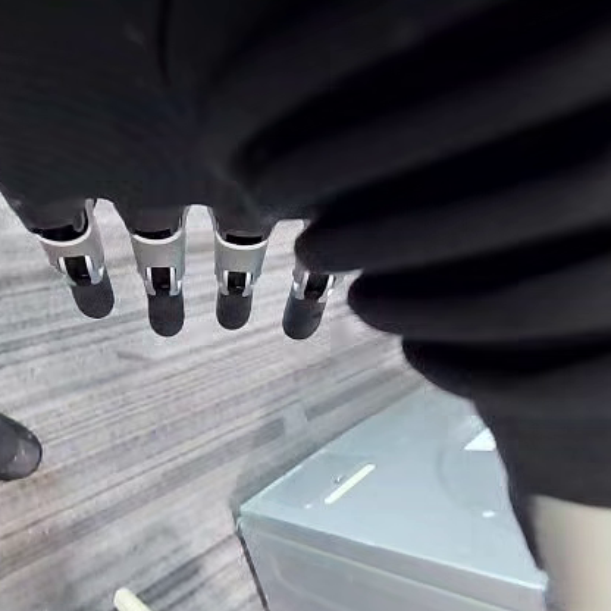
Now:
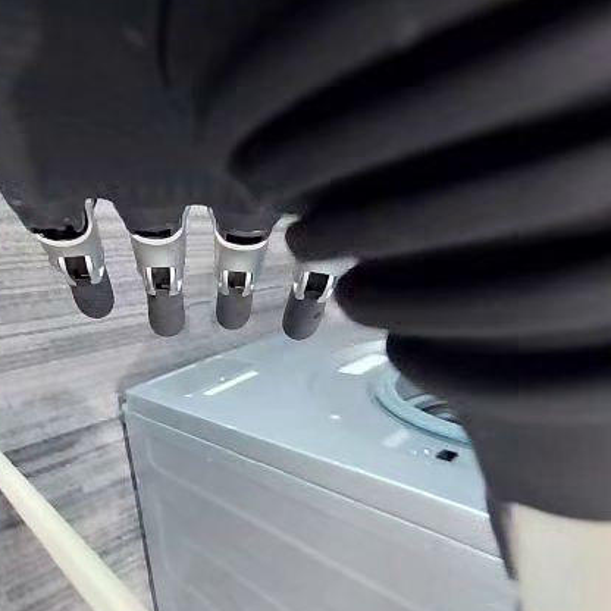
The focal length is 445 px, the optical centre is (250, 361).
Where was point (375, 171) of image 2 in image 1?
on the gripper
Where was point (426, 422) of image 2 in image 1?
hidden
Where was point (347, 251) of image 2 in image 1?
on the gripper
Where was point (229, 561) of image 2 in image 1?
out of view
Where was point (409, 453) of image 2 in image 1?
hidden
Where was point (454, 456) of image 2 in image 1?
out of view
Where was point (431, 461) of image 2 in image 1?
out of view
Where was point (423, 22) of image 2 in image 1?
on the gripper
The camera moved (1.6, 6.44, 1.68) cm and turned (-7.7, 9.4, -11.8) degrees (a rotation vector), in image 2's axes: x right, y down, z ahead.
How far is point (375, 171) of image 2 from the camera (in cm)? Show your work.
Match in image 1: it moves with the camera, so can't triangulate
Depth ≈ 5.4 cm
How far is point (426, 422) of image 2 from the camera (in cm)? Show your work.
Match in image 1: hidden, so can't triangulate
Depth ≈ 39.7 cm
